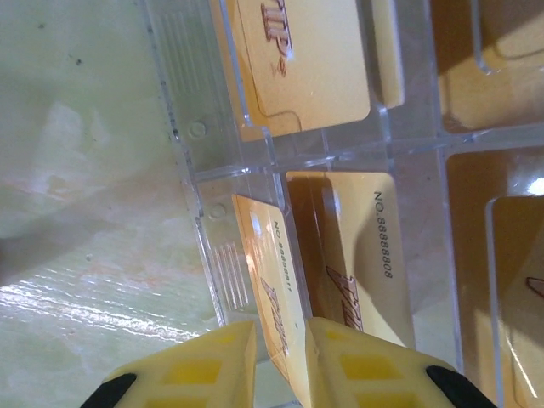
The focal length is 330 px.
Depth estimate for pixel x=121, y=199, please. Report lengths in inches. No need to be exact. Answer in a sentence. Pixel x=121, y=199 sits about 6 inches away.
Depth estimate for pixel x=173, y=310, please. Report lengths in inches. No need to be exact. Answer in a sentence. Pixel x=173, y=310 sits about 6 inches away.
Depth estimate for pixel x=321, y=105, please. Report lengths in inches. No need to be exact. Answer in a sentence. Pixel x=321, y=105 sits about 4 inches away.
Depth estimate for pixel x=85, y=172, please. Report lengths in inches. No need to be exact. Answer in a sentence. Pixel x=85, y=172 sits about 5 inches away.
Depth estimate for pixel x=84, y=314, please. Report lengths in inches. No need to be exact. Answer in a sentence. Pixel x=84, y=314 sits about 6 inches away.
Depth estimate for pixel x=509, y=342, please. Report lengths in inches. No need to be exact. Answer in a sentence. Pixel x=509, y=342 sits about 4 inches away.
